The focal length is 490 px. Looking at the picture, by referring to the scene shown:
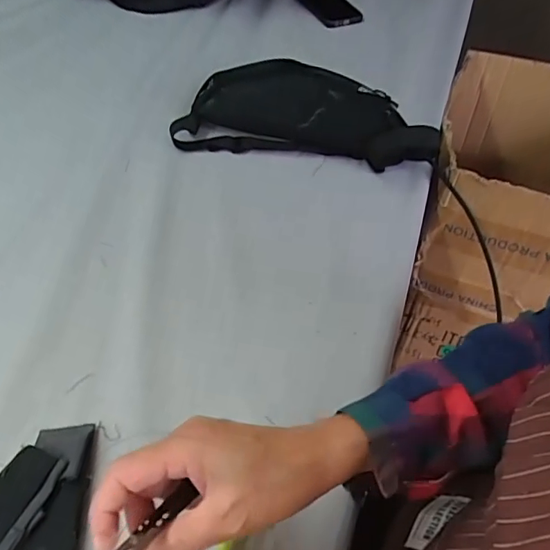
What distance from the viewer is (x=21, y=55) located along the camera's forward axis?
2.195 ft

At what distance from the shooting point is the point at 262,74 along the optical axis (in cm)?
62.9

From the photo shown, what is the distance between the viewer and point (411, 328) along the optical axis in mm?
772

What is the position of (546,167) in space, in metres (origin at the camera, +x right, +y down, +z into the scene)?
(0.541, -0.215, 0.983)

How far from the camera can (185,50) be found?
3.020ft

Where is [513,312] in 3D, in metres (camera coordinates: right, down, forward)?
(0.333, 0.052, 0.688)

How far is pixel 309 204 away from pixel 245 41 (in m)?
0.468

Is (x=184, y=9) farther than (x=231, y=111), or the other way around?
(x=184, y=9)

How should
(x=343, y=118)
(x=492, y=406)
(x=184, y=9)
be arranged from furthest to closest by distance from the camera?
(x=184, y=9)
(x=343, y=118)
(x=492, y=406)

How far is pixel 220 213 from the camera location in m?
0.607

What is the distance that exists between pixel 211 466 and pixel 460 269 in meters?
0.521

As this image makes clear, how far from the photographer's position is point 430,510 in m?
0.401

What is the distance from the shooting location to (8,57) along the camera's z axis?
26.82 inches

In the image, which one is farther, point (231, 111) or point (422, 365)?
point (231, 111)

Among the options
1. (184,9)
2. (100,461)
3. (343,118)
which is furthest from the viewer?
(184,9)

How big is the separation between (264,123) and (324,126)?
3.25 inches

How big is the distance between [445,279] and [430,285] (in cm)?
2.4

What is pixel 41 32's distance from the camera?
2.187 ft

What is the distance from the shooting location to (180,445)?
0.856ft

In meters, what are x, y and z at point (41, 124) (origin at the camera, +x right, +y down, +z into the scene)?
(-0.287, -0.185, 0.605)

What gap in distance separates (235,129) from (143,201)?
0.505 ft

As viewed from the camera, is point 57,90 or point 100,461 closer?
point 100,461

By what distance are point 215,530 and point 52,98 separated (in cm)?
56.6
